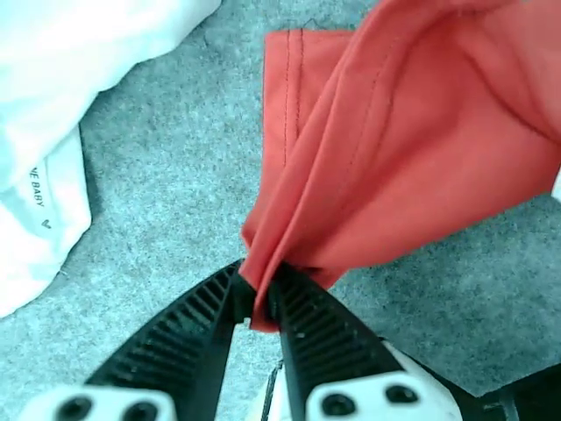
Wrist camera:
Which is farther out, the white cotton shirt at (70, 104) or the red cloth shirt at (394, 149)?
the white cotton shirt
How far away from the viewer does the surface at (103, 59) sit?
roughly 17.3 cm
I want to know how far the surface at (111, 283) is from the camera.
roughly 23.1 cm
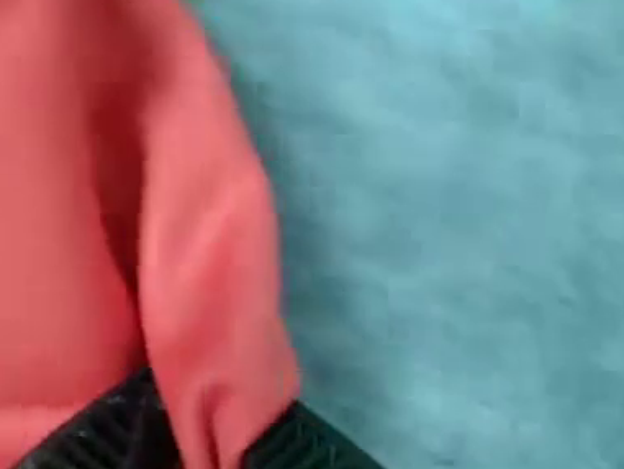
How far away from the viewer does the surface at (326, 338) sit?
roughly 15.0 cm
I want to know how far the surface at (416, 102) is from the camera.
roughly 13.8 cm
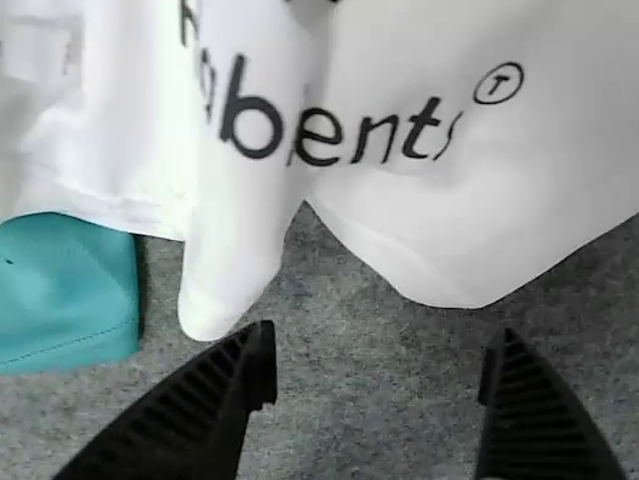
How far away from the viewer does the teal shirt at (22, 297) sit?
roughly 20.0 cm
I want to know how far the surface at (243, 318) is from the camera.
roughly 21.3 cm
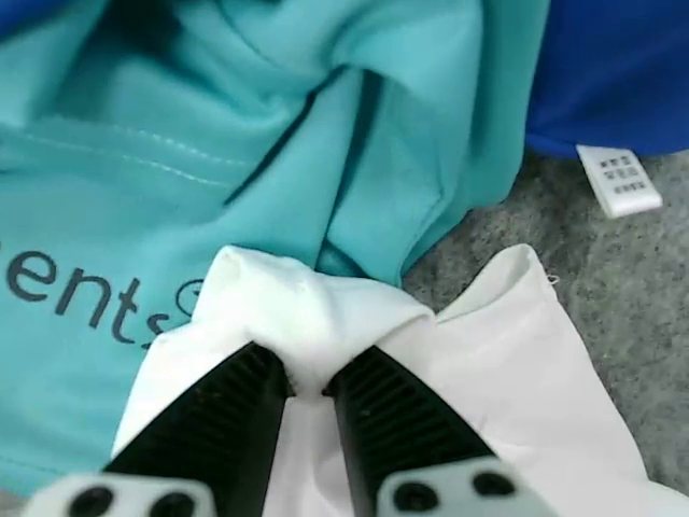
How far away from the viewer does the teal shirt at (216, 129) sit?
roughly 9.2 cm
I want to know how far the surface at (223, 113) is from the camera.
roughly 9.1 cm
